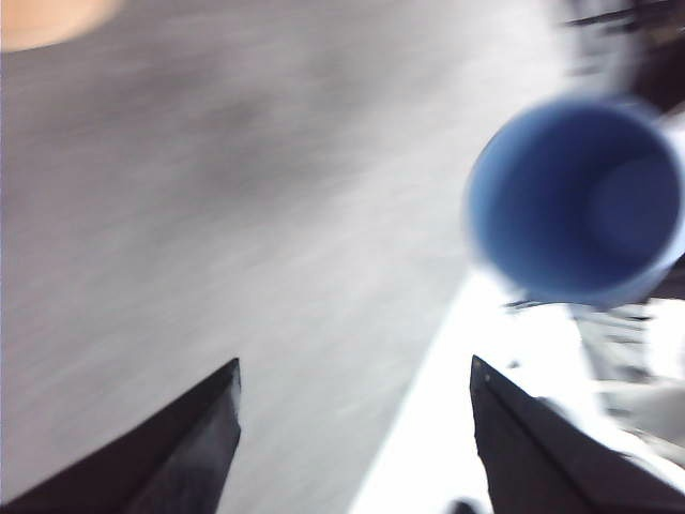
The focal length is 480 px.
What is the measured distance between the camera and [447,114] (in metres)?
0.461

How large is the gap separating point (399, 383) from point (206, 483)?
11.66 inches

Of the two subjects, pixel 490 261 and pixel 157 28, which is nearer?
pixel 490 261

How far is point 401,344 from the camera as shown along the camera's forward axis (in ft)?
1.269

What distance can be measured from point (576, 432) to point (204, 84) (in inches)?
9.81

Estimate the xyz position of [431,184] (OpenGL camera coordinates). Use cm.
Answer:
(6.7, 6.4, -43.2)

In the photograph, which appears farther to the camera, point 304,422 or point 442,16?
point 442,16

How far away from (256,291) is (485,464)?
0.646ft

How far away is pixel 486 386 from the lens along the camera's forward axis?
4.32 inches

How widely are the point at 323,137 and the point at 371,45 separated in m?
0.099

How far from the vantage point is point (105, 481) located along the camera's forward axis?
7.4cm

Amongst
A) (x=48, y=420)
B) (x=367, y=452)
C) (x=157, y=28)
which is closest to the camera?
(x=48, y=420)

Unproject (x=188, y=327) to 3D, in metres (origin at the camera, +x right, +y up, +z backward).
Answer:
(-0.087, -0.037, -0.253)

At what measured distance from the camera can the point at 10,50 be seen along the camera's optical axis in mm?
199

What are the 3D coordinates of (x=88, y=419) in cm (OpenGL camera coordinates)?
(-11.8, -7.2, -21.6)

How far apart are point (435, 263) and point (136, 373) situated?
268 millimetres

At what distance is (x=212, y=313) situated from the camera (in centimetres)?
26.4

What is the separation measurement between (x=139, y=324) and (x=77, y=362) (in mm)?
30

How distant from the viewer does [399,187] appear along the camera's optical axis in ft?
1.300

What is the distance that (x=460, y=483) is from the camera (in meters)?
0.440

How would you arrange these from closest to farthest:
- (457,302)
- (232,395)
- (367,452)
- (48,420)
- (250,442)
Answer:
(232,395), (48,420), (250,442), (367,452), (457,302)

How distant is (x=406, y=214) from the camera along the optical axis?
40.1 cm
